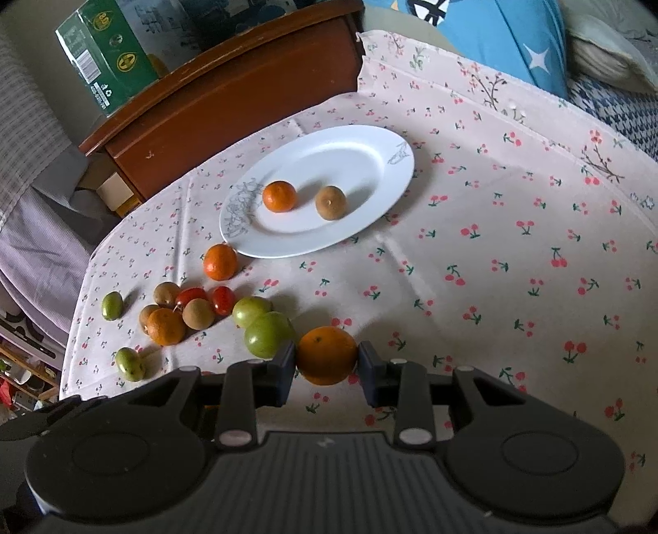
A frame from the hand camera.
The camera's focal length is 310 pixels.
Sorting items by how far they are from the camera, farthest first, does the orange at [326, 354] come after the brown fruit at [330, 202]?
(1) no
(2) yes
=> 2
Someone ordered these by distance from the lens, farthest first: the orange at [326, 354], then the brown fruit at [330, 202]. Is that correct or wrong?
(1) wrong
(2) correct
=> 1
